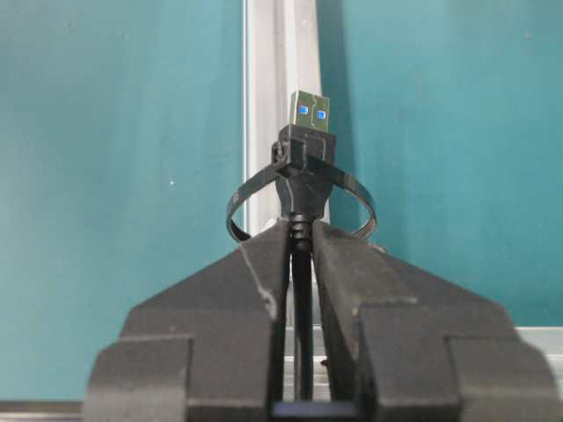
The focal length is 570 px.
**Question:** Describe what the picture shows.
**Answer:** Dark gripper fingers hold a black plug with a cable over a teal surface with pale metal bars.

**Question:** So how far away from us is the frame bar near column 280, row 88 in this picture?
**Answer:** 23.6 centimetres

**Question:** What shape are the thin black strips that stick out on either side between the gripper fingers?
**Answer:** They are curved, bending outward and down like arcs.

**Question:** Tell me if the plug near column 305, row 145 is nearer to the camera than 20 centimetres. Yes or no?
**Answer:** Yes

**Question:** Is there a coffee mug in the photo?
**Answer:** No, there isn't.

